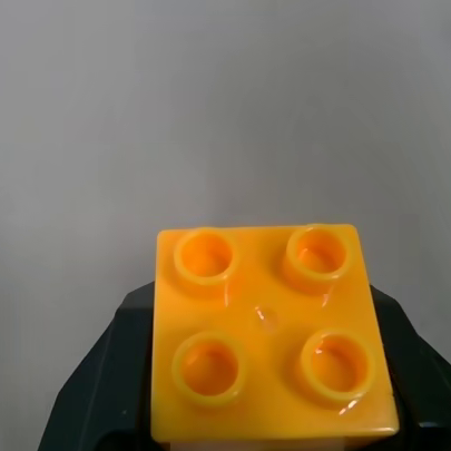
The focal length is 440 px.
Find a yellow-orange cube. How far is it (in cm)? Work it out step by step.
Pixel: (268, 364)
Endpoints: (153, 347), (380, 340)
Span in pixels = √((380 − 153)² + (347 − 340)²) = 227 px
Actual span ≈ 3.5 cm
Distance from the camera = focal length × actual span ÷ span in pixels = 440 × 3.5 ÷ 227 = 6.8 cm
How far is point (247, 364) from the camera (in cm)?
6.4
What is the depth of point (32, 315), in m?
0.106
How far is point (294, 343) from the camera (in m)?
0.066
